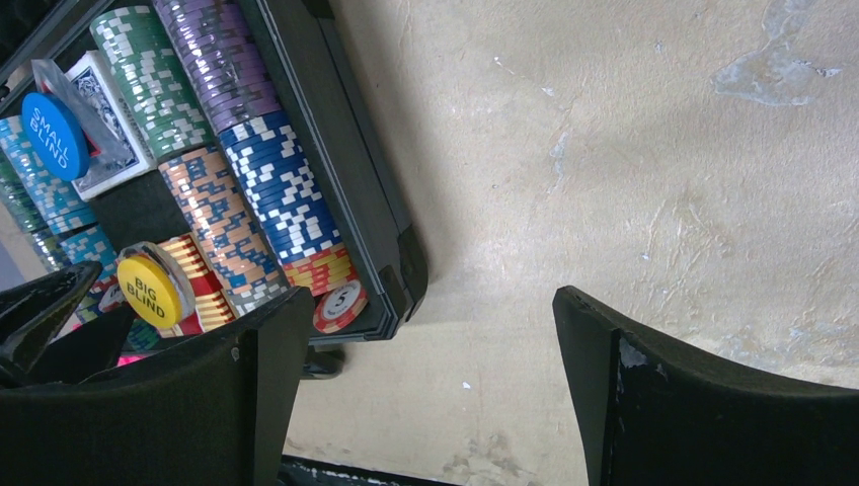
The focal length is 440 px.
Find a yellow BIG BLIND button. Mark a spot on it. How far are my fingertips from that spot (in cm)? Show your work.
Where the fingertips would meet: pixel (432, 295), depth ≈ 15.0 cm
Yellow BIG BLIND button: pixel (150, 293), depth ≈ 26.7 cm
Ahead = object depth − fingertip depth = 26.7 − 15.0 = 11.7 cm
Right of the fingertips ≈ -17.4 cm
Down from the fingertips ≈ 1.1 cm
Distance = √(ahead² + right² + down²) = √(11.7² + (-17.4)² + 1.1²) = 21.0 cm
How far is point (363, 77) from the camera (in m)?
0.233
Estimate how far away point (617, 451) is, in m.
0.099
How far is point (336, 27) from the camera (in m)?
0.218
